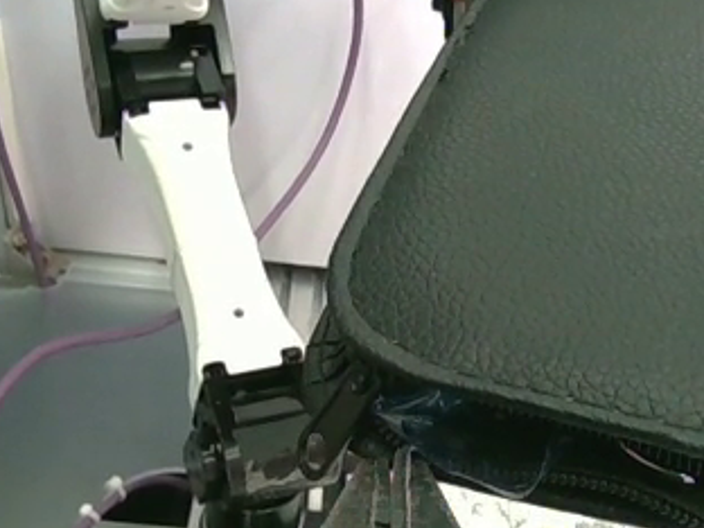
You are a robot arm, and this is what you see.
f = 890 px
<question>Find the depth of the spot at (560,41).</question>
<answer>185 mm</answer>
<question>Find the depth of the spot at (335,256).</question>
<answer>147 mm</answer>
<question>Find the depth of the spot at (572,429).</question>
<answer>131 mm</answer>
<question>Find the depth of the spot at (377,384).</question>
<answer>137 mm</answer>
